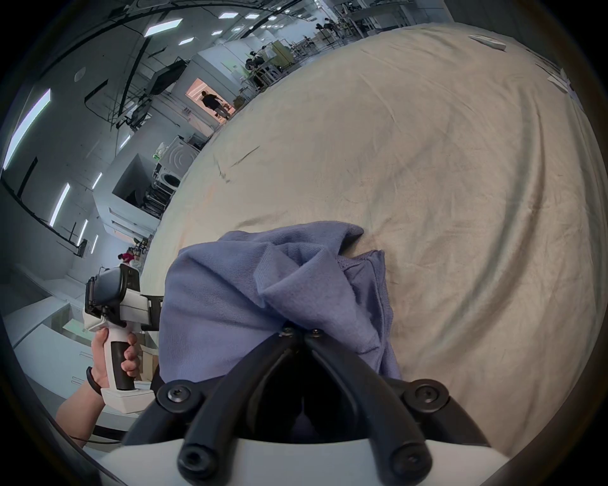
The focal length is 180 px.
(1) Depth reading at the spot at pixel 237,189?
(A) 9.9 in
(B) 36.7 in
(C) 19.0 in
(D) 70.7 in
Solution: A
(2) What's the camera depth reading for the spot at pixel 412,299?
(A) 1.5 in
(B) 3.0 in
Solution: B
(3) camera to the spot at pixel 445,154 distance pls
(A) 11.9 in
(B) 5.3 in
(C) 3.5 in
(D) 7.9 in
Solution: C
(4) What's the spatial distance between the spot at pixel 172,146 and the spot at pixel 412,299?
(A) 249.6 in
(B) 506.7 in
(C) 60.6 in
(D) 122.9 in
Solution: D
